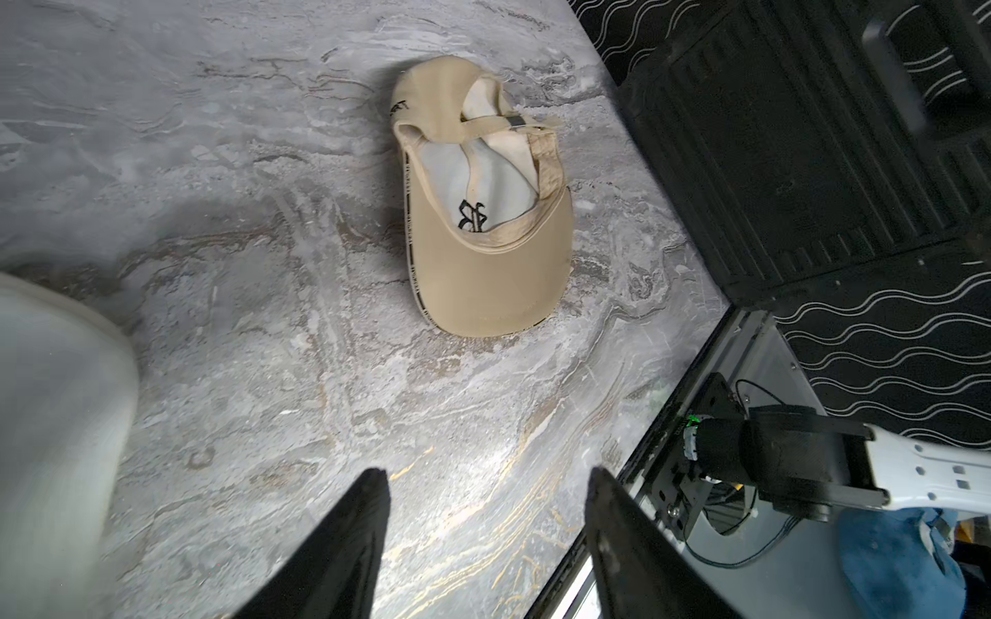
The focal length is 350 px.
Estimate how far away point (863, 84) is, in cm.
33.5
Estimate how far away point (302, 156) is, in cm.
29.4
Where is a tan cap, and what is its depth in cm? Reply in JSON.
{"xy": [490, 280], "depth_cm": 32.9}
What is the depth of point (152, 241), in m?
0.24
